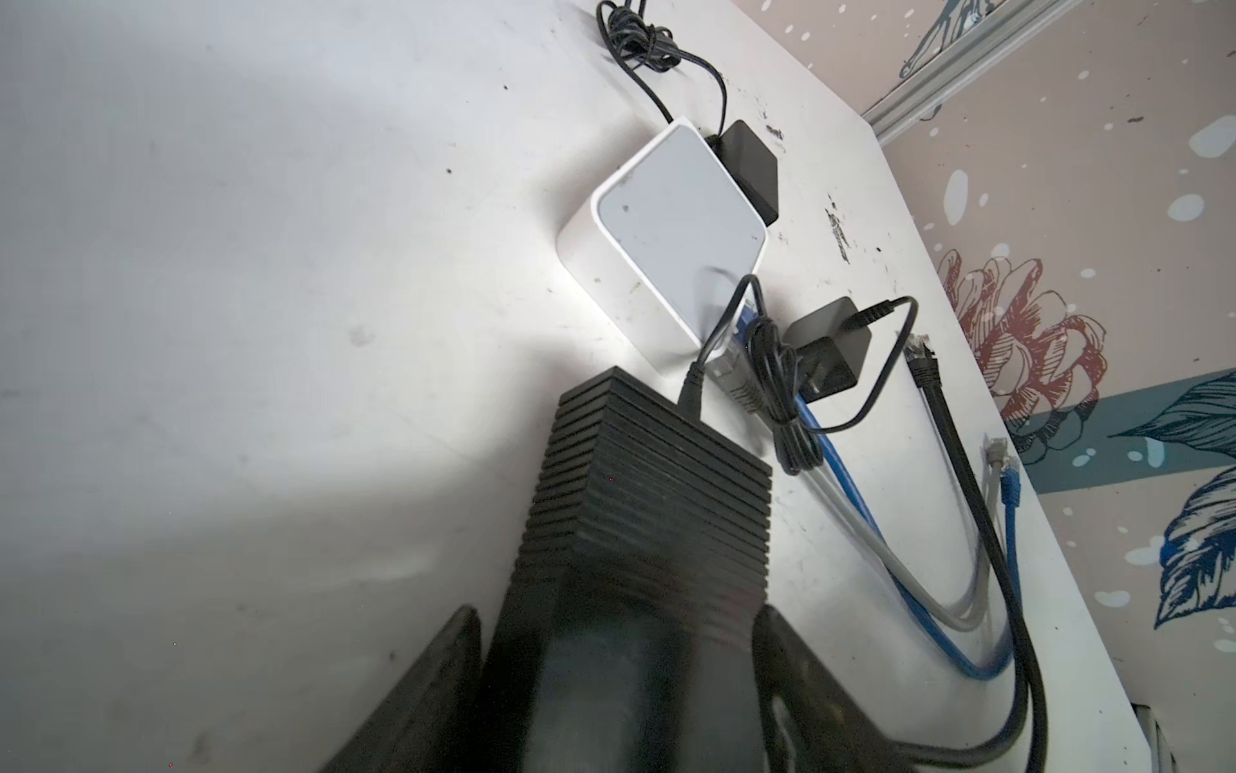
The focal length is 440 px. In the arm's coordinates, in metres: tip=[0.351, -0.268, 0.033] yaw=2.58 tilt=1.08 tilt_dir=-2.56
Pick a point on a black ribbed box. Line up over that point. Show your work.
Black ribbed box: at (620, 674)
Where the gripper would land: (611, 628)
Error right in the picture ≈ -0.002 m
Error up in the picture ≈ -0.007 m
Picture right, in the arm's axes = (cos(yaw), sin(yaw)) = (cos(2.58), sin(2.58)) = (-0.846, 0.533)
Picture up, in the arm's axes = (-sin(yaw), cos(yaw)) = (-0.533, -0.846)
Move = error right * picture right + error up * picture up = -0.002 * (-0.846, 0.533) + (-0.007) * (-0.533, -0.846) = (0.005, 0.005) m
Goal = tip + move = (0.351, -0.268) + (0.005, 0.005) = (0.356, -0.263) m
Distance to move = sqrt(0.005^2 + 0.005^2) = 0.007 m
Lined up before the move (within 0.02 m)? 0.007 < 0.02, so yes
